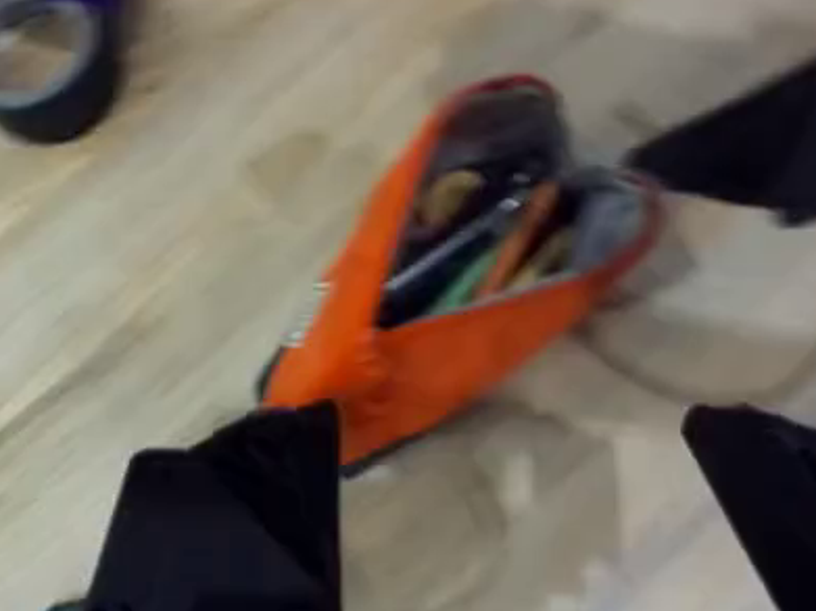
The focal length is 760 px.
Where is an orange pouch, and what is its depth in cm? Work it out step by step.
Location: (399, 374)
Opposite edges: (365, 206), (525, 359)
Apparent span = √((525 - 365)² + (359 - 206)²) = 221 px
Real span ≈ 10.7 cm
Distance = focal length × real span / apparent span = 760 × 10.7 / 221 = 36.8 cm
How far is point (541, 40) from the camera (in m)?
0.451
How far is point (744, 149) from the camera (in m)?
0.230
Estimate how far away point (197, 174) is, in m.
0.449
